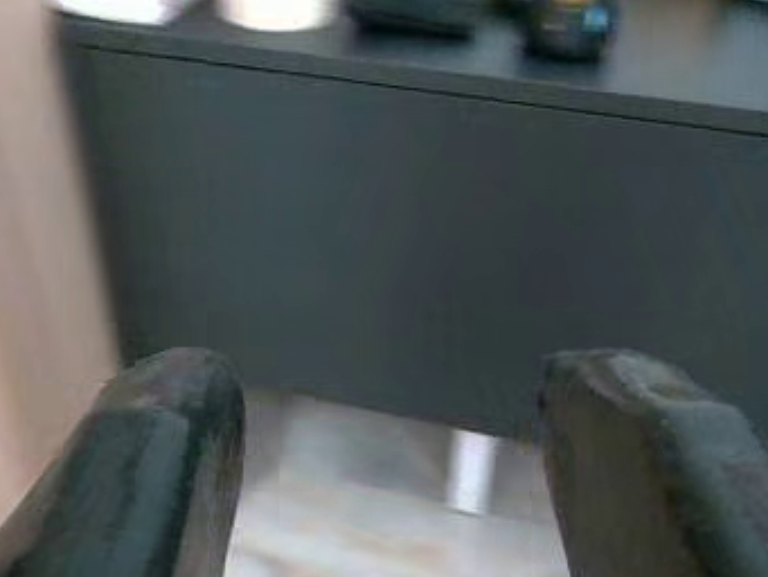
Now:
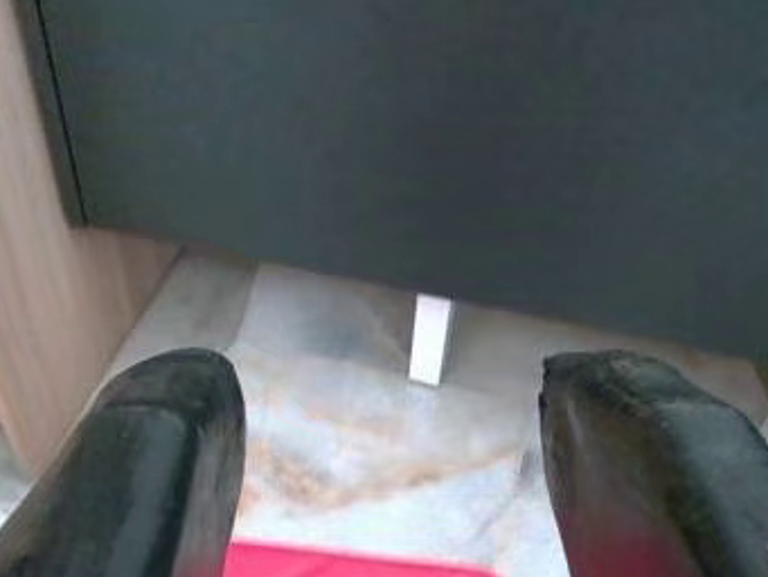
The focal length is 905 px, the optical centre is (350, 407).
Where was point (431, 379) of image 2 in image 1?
[470, 508]
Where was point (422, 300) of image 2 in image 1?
[461, 433]
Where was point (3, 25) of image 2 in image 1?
[67, 180]
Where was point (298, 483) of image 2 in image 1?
out of view
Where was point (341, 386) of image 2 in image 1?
[381, 515]
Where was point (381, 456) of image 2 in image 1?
out of view
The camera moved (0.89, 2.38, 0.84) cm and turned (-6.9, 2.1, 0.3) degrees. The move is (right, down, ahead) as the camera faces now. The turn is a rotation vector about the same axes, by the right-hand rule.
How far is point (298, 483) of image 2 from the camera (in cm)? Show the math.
Match in image 1: out of view, so can't triangulate
Estimated depth: about 101.1 cm
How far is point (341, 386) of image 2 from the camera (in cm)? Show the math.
Match in image 1: (381, 515)
Lens distortion: small
Without the rotation = (381, 515) rotated by (6.9, -2.1, -0.3) degrees = (348, 405)
Disparity in y = 405 - 386 = 19 px
Pixels from centre = 405 - 407 = -2 px
Depth = (focal length * move down - pixels from centre * move ahead) / disparity = (905 * 2.38 - (-2) * 0.84) / 19 = (2153.9 - (-1.68)) / 19 = 2155.58 / 19 = 113.5 cm
